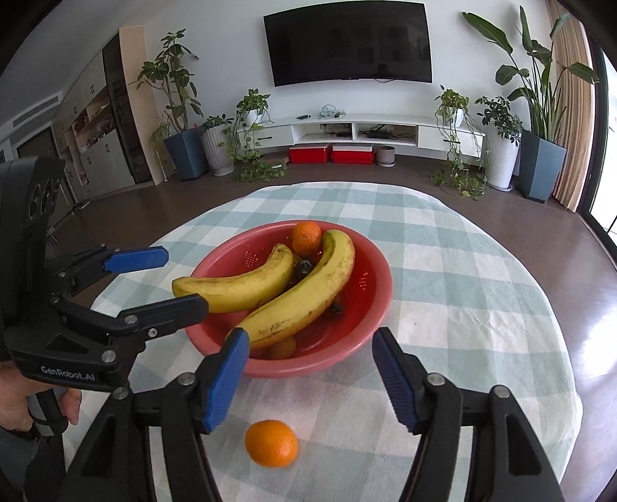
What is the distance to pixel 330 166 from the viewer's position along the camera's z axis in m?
1.975

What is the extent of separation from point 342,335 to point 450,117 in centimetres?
180.4

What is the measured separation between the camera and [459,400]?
5.8 cm

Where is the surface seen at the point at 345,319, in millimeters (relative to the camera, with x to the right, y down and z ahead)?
(36, 65, 224)

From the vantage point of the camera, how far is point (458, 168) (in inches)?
58.00

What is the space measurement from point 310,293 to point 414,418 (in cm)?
14.0

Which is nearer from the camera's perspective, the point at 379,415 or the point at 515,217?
the point at 379,415

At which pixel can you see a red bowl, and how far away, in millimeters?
(372, 280), 215 millimeters

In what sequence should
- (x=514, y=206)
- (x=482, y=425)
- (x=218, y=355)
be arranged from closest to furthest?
(x=482, y=425) < (x=218, y=355) < (x=514, y=206)

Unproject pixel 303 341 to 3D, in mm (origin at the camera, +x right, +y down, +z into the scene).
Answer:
(-4, 86, 221)

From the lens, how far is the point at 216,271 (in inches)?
9.92

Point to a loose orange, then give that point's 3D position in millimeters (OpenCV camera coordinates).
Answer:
(271, 443), at (-25, 127, 123)

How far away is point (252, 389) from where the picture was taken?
0.610 ft

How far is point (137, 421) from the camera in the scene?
0.172 ft

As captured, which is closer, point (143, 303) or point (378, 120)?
point (143, 303)

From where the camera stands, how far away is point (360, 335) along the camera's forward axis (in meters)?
0.159

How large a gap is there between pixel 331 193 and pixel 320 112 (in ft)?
5.793

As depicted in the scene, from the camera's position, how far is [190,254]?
35.8 cm

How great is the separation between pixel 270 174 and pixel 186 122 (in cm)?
122.7
